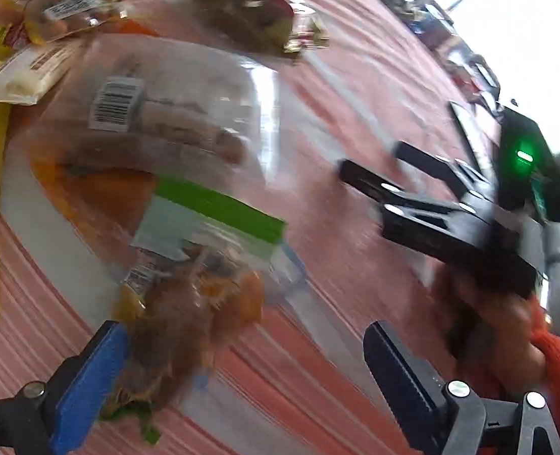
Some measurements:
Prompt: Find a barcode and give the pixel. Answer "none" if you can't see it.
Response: (116, 104)

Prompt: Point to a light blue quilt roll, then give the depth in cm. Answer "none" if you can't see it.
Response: none

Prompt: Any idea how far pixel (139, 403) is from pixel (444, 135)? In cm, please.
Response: Around 47.9 centimetres

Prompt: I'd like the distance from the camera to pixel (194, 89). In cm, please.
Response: Around 14.0 centimetres

